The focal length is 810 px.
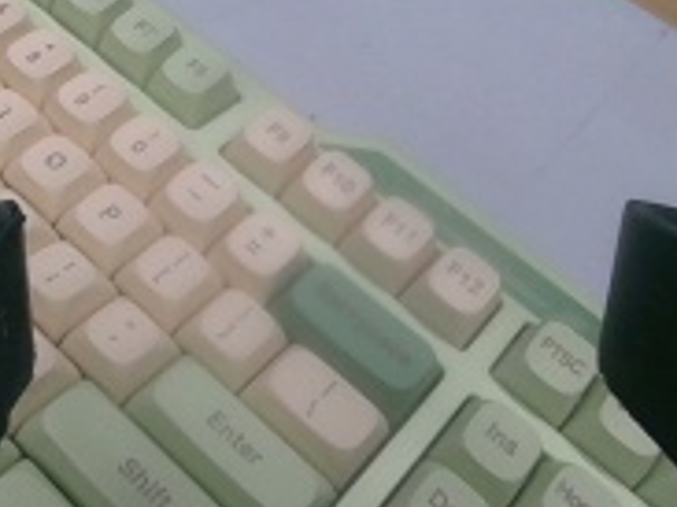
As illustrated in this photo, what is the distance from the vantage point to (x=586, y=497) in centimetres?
16.5

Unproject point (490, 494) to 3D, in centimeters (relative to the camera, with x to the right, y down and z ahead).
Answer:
(2.9, 4.7, 16.4)

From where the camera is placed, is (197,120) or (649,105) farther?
(649,105)

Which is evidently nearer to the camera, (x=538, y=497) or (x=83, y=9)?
(x=538, y=497)

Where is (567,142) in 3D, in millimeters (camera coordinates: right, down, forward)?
(83, -41, 304)

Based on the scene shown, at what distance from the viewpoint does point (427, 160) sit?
0.271 metres

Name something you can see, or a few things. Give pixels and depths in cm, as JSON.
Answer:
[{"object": "keyboard", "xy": [83, 209], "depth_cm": 17.3}]

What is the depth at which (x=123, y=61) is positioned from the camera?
20.4cm

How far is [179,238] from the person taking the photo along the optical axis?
0.176 metres

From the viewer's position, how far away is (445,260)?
0.616ft

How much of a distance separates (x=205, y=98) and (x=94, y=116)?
2.9cm

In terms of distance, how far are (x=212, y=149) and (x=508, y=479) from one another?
0.102 metres

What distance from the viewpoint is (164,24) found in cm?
20.8

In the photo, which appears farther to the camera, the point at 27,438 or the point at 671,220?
the point at 27,438

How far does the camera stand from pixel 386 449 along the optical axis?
0.550ft

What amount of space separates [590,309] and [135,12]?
0.139 m

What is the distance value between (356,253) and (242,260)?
2.9 centimetres

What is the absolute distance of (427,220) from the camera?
0.634ft
